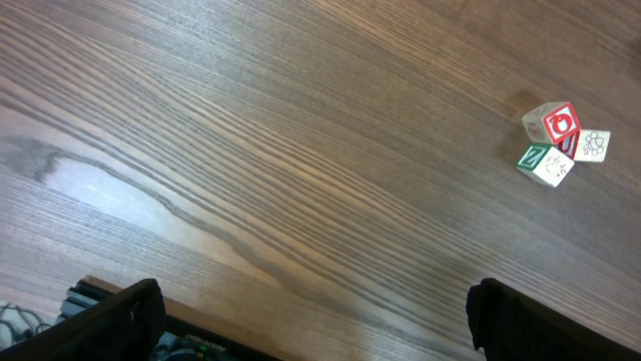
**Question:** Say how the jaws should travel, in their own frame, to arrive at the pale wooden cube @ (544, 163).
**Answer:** The hand-frame displacement from the fingertips to the pale wooden cube @ (544, 163) is 21.3 centimeters right, 4.9 centimeters down and 21.4 centimeters forward.

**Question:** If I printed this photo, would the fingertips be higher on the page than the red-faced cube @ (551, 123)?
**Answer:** No.

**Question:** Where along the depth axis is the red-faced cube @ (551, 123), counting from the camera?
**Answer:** About 30.1 centimeters.

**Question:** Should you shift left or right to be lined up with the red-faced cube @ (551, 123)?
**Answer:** Right for the red-faced cube @ (551, 123).

